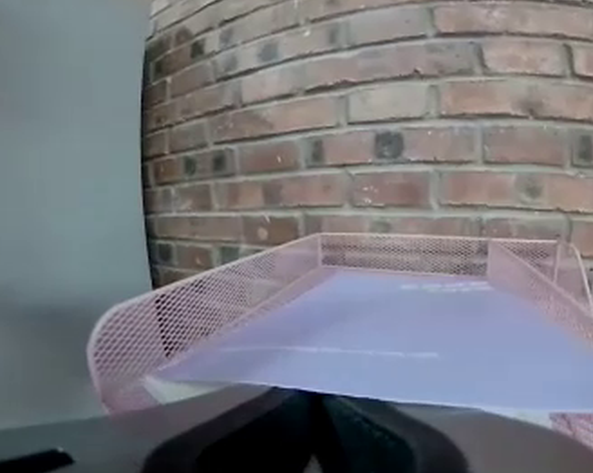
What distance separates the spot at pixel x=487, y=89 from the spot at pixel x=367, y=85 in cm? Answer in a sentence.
The spot at pixel x=487, y=89 and the spot at pixel x=367, y=85 sit about 15.8 cm from each other.
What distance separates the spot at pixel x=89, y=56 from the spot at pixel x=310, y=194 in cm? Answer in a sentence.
The spot at pixel x=89, y=56 and the spot at pixel x=310, y=194 sit about 43.5 cm from each other.
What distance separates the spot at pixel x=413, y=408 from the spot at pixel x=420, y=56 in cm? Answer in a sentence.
The spot at pixel x=413, y=408 and the spot at pixel x=420, y=56 sit about 39.4 cm from each other.
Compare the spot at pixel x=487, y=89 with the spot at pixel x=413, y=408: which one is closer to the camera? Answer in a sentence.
Between the spot at pixel x=487, y=89 and the spot at pixel x=413, y=408, the one that comes first in depth is the spot at pixel x=413, y=408.
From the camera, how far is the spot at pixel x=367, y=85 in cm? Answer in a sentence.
The spot at pixel x=367, y=85 has a depth from the camera of 34.0 cm.
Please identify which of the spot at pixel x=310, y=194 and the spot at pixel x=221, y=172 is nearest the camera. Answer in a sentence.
Of the two, the spot at pixel x=310, y=194 and the spot at pixel x=221, y=172, the one nearest the camera is the spot at pixel x=310, y=194.
